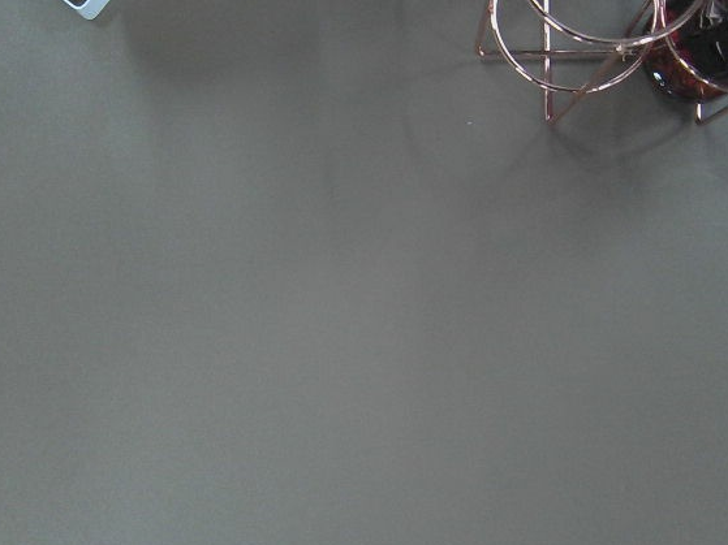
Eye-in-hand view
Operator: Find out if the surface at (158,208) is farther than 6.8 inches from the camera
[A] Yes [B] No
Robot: [A] Yes
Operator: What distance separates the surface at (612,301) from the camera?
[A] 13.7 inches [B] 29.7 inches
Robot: [A] 13.7 inches
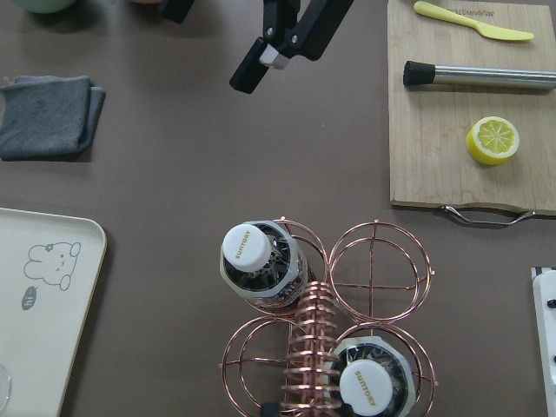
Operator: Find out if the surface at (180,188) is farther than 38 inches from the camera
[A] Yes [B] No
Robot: [B] No
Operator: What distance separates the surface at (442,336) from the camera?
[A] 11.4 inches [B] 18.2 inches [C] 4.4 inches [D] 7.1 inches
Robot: [B] 18.2 inches
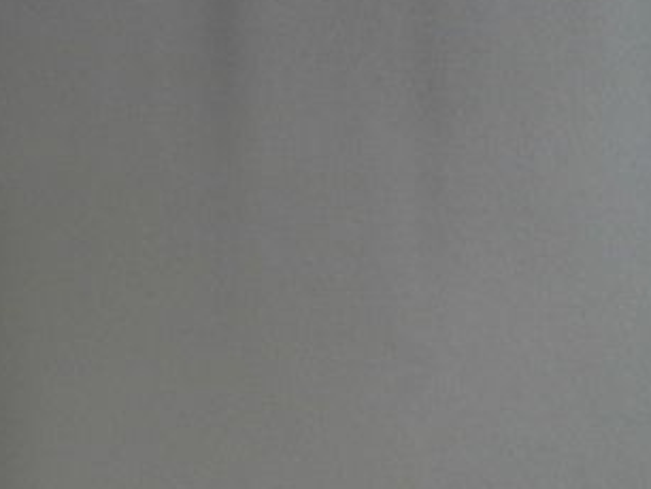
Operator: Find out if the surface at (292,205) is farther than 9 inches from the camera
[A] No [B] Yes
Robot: [B] Yes
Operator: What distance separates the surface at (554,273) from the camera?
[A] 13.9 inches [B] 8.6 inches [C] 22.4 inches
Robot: [A] 13.9 inches
